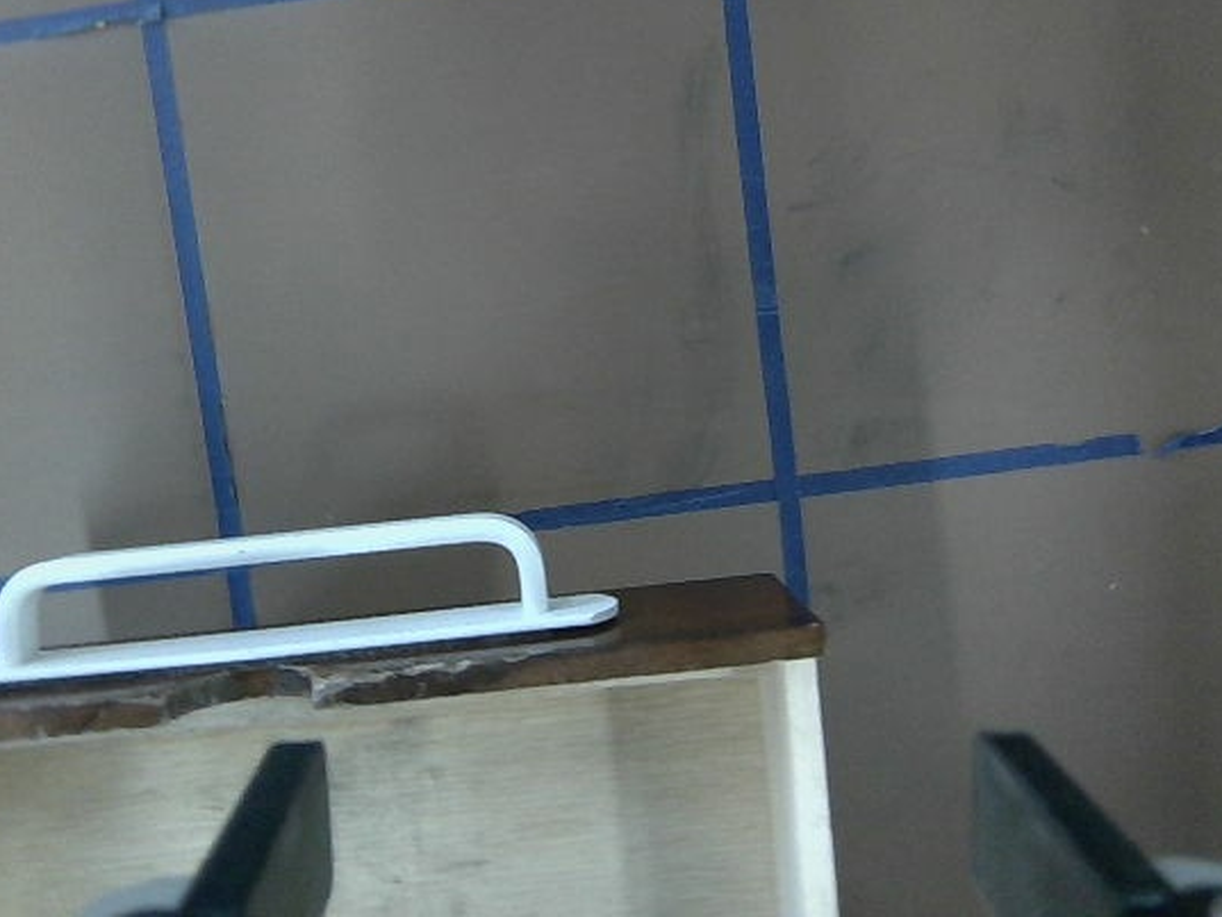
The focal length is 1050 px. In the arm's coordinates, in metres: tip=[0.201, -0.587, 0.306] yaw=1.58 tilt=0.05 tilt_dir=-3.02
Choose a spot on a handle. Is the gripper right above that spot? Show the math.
Handle: at (19, 604)
Going straight down, the gripper lands at: (597, 477)
Offset right in the image ≈ -0.177 m
Offset up in the image ≈ -0.015 m
Image right, in the arm's axes = (cos(yaw), sin(yaw)) = (cos(1.58), sin(1.58)) = (-0.009, 1.000)
Image up, in the arm's axes = (-sin(yaw), cos(yaw)) = (-1.000, -0.009)
Move = offset right × image right + offset up × image up = -0.177 × (-0.009, 1.000) + (-0.015) × (-1.000, -0.009) = (0.017, -0.177) m
Goal = tip + move = (0.201, -0.587) + (0.017, -0.177) = (0.218, -0.764) m
Distance to move = √(0.017² + (-0.177)²) = 0.178 m
Lined up (within 0.02 m)? 0.178 ≥ 0.02, so no
